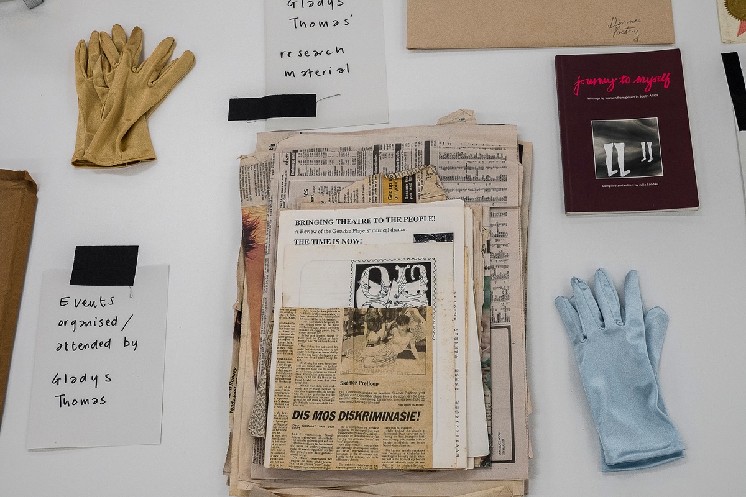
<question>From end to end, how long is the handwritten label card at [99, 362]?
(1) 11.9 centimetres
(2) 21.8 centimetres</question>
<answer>(2)</answer>
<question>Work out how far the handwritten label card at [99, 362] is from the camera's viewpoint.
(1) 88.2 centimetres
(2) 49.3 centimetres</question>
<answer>(1)</answer>
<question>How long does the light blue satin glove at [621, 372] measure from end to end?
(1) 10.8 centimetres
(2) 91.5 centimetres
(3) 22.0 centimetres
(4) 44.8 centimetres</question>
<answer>(3)</answer>
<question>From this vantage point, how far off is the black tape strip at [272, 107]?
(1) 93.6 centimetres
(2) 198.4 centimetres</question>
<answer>(1)</answer>
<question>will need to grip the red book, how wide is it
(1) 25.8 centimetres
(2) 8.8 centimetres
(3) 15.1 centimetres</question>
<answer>(3)</answer>
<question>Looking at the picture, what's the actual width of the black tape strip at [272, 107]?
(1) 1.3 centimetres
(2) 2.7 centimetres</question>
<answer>(2)</answer>
